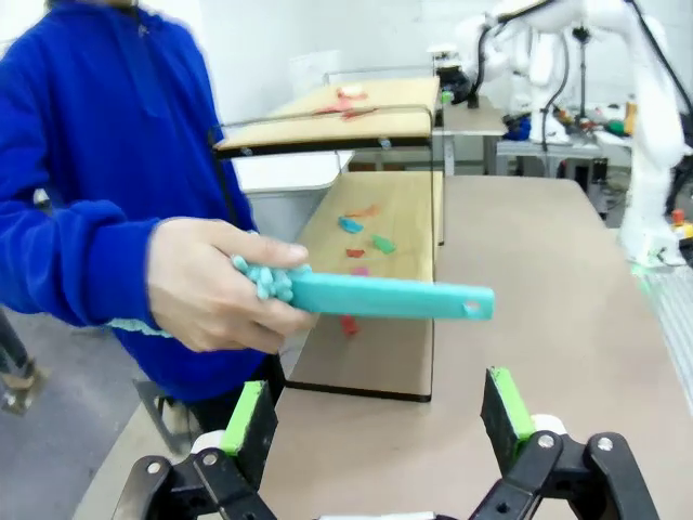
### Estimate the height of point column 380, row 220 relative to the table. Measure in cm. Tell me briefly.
It's 16.2 cm up.

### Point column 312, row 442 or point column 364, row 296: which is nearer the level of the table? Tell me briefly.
Point column 312, row 442 is lower.

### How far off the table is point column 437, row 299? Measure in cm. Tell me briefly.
It's 26.2 cm up.

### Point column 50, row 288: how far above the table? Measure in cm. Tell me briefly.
It's 30.7 cm up.

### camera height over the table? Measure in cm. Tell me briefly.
It's 42.8 cm up.

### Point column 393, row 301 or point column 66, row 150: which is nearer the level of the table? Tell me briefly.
Point column 393, row 301 is lower.

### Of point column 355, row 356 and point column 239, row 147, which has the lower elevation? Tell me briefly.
Point column 355, row 356 is lower.

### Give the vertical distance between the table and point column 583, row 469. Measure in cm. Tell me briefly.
Its height is 33.3 cm.

